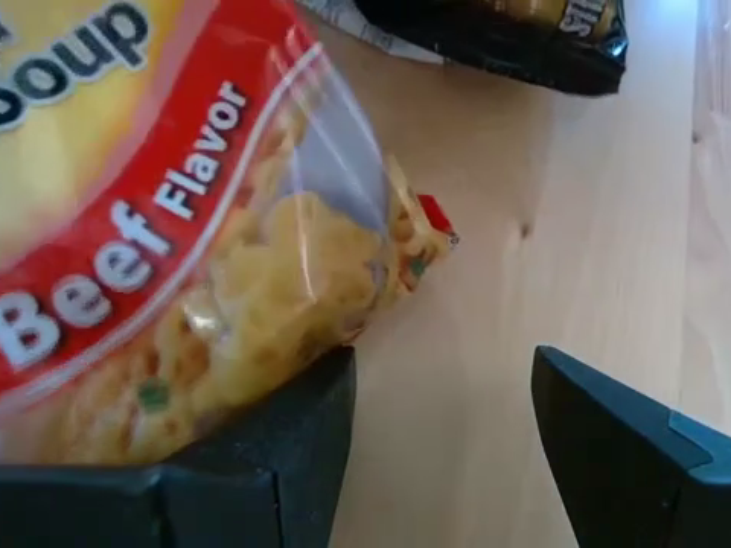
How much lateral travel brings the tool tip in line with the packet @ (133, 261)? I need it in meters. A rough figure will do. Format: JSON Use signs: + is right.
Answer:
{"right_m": -0.05}
